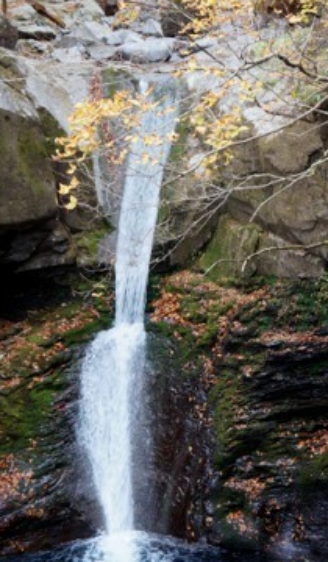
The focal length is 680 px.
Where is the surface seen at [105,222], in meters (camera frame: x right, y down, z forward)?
(-1.09, -1.07, 13.13)

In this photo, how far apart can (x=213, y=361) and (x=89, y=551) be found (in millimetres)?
3617

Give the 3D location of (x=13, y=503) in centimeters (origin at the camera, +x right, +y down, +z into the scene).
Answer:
(-243, 356, 1067)

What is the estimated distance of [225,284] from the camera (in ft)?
37.7

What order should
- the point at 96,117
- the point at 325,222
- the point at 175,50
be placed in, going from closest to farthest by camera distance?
the point at 96,117 → the point at 325,222 → the point at 175,50

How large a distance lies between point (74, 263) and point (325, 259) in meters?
4.70

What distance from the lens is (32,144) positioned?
39.6 ft

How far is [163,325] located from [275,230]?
2.57 m

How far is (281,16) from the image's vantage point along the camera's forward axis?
11.1 m

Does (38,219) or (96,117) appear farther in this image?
(38,219)

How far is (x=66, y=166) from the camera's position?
13.0m

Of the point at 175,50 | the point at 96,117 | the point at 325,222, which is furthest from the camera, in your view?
the point at 175,50

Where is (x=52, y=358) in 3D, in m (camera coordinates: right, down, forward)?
(-1.93, 1.35, 11.82)

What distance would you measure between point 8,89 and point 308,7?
235 inches

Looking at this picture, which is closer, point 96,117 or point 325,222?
point 96,117

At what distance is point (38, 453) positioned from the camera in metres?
11.2

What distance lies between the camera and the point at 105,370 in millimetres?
11775

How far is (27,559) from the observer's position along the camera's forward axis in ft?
33.4

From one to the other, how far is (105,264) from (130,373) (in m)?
2.21

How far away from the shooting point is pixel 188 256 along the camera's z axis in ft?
41.1

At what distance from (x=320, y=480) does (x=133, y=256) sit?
17.1ft

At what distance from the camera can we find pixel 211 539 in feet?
33.5

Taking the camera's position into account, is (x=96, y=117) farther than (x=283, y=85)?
No
